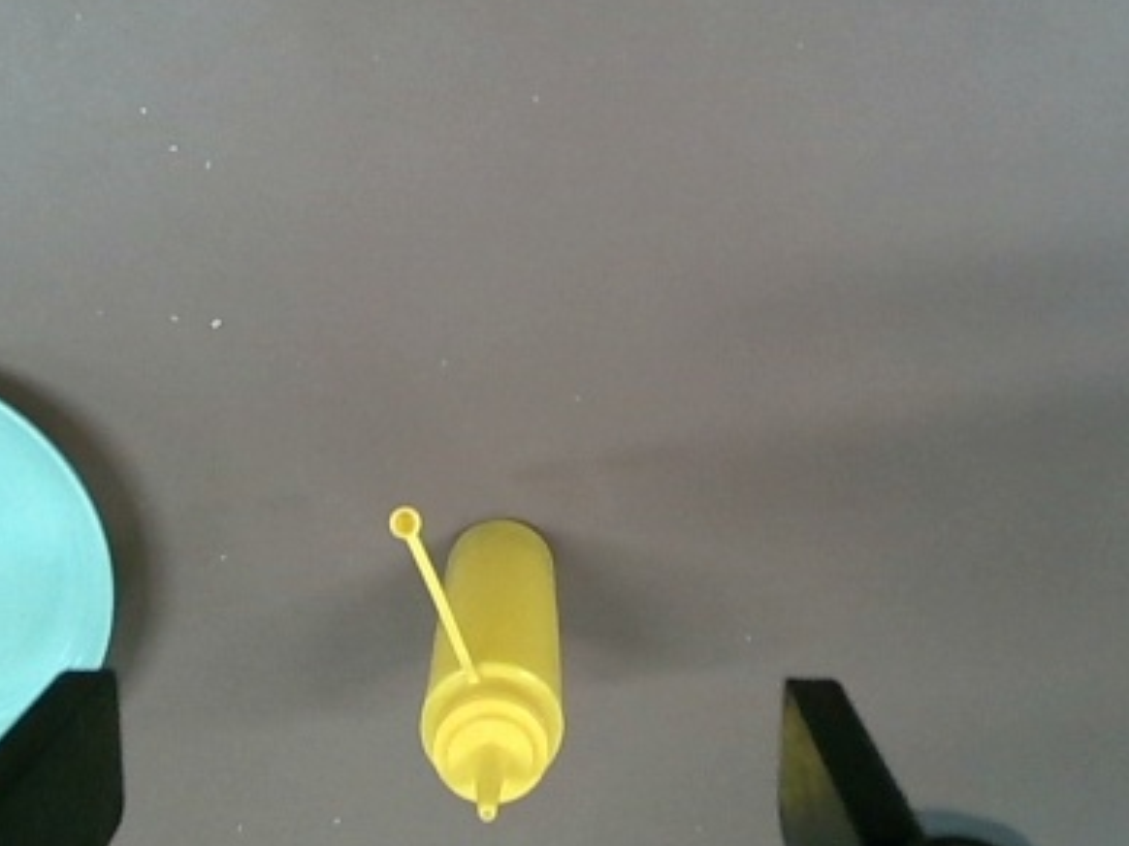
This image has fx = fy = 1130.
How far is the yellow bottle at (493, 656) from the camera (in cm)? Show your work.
Physical size ≈ 4.4 cm
Opposite edges: (432, 666), (555, 647)
Apparent size = √((555 - 432)² + (666 - 647)²) = 124 px
Depth = focal length × physical size / apparent size = 1130 × 4.4 / 124 = 40.1 cm
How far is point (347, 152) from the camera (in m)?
0.48
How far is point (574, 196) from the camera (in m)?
0.48
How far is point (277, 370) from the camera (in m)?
0.49
